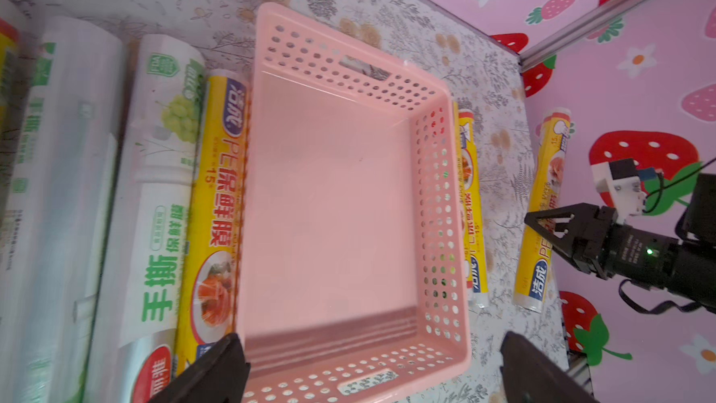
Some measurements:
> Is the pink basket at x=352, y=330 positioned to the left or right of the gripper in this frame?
left
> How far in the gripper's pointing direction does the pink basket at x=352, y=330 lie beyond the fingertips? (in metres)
approximately 0.151 metres
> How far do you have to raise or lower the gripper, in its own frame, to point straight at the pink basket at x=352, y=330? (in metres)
0.197 metres down
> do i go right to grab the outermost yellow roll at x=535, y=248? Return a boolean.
true
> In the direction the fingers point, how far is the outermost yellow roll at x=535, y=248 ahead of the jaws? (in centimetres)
approximately 25.1 centimetres
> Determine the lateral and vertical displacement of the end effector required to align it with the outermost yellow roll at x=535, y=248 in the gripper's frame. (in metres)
0.229 metres right and 0.164 metres down
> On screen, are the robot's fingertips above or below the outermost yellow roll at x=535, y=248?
below
